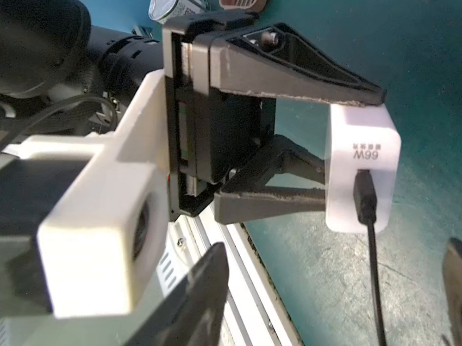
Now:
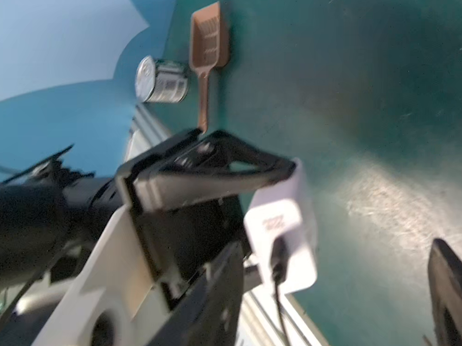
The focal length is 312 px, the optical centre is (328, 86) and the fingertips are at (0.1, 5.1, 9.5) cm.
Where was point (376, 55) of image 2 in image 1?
[444, 41]
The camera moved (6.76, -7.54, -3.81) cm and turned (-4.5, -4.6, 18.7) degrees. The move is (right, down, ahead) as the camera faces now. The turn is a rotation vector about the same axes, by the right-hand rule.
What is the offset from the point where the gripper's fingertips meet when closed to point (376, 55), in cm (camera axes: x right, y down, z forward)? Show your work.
Same point in image 1: (444, 41)
Lens distortion: small
With the camera's turn undone = (444, 41) rotated by (4.5, 4.6, -18.7) degrees = (450, -27)
Parallax in y = -27 - 55 = -82 px
Pixels from centre = -27 - 86 = -113 px
Depth = (focal length * move down - pixels from centre * move ahead) / parallax = (312 * (-7.54) - (-113) * (-3.81)) / (-82) = (-2352.48 - 430.53) / (-82) = -2783.01 / (-82) = 33.9 cm
Right of the camera: about 5.2 cm
Down from the camera: about -3.1 cm
From the fingertips = (right, down, depth) - fingertips = (5.2, -3.1, 33.9) - (0.1, 5.1, 9.5) = (5.1, -8.2, 24.4) cm
Is that point where the fingertips would close? no
